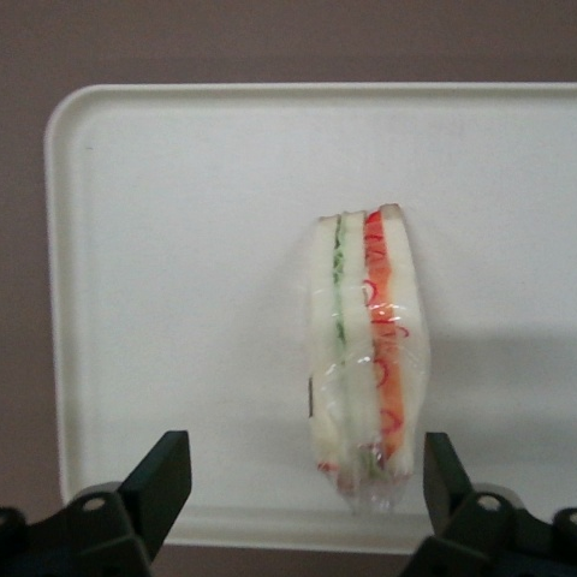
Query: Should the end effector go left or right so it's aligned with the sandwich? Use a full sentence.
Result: To reach the sandwich, the hand has to go right.
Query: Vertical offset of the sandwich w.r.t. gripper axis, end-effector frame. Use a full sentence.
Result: For the arm to point straight at the sandwich, its up/down shift in the gripper's own frame is 1.7 centimeters up.
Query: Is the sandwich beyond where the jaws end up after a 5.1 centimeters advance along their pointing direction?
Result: No.
